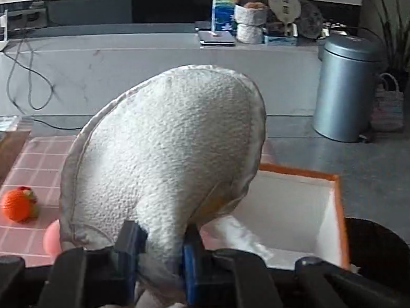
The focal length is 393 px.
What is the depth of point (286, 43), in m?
1.555
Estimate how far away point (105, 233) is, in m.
0.138
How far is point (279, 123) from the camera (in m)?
1.583
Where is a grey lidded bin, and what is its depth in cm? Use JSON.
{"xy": [345, 86], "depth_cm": 134.2}
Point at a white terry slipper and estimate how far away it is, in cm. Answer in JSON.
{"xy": [163, 154], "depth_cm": 13.6}
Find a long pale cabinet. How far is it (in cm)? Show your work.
Pixel: (63, 76)
Endpoints: (52, 37), (54, 118)
Size in pixels = sqrt((54 - 52)^2 + (118 - 37)^2) = 81 px
Physical size: about 35.5 cm
Depth = focal length * physical size / size in pixels = 393 * 35.5 / 81 = 172.2 cm
